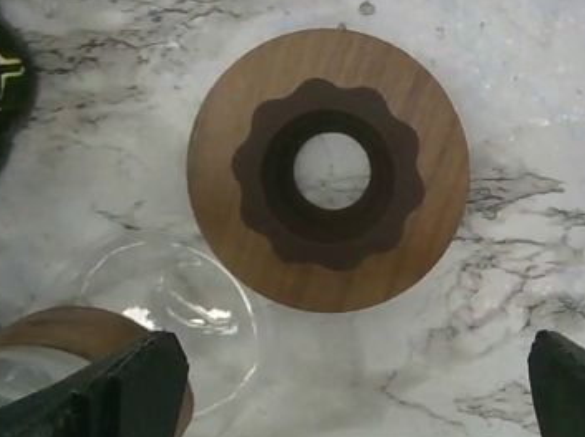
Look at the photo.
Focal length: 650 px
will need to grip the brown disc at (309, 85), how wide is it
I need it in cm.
Probably around 9.9cm.
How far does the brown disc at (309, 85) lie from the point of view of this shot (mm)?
Approximately 221mm.
